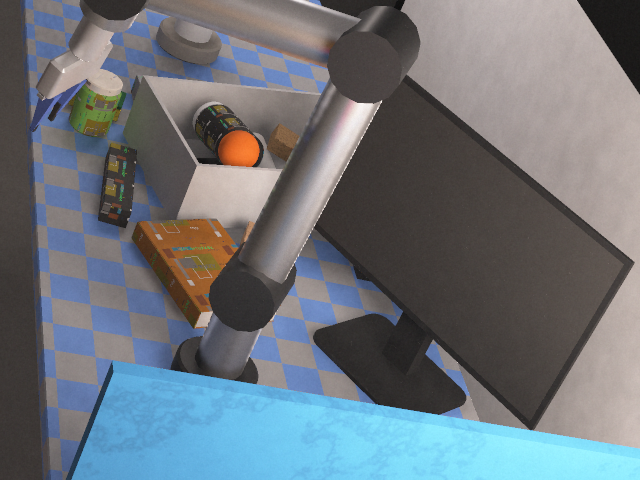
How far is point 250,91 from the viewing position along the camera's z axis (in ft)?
8.714

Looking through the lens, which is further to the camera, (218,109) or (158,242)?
(218,109)

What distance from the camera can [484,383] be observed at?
2200 mm

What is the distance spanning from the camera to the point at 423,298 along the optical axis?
7.390ft

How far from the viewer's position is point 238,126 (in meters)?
2.530

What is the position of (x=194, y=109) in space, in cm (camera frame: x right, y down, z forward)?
(-22.0, -22.9, 262.9)

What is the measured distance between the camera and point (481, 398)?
273.4 cm

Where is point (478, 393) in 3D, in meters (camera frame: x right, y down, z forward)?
(0.290, 0.281, 2.748)

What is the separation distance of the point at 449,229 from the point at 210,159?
583mm

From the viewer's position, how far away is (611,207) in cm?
244.8

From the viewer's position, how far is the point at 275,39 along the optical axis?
6.009ft

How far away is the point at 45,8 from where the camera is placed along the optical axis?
2870 millimetres

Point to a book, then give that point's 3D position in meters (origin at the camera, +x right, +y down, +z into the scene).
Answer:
(186, 260), at (-0.205, 0.031, 2.305)

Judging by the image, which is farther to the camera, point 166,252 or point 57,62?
point 166,252

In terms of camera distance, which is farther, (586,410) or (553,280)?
(586,410)

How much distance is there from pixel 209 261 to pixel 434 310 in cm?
36.0

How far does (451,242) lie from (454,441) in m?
0.469

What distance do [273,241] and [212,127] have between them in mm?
620

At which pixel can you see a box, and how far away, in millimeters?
[118, 185], 2404 millimeters
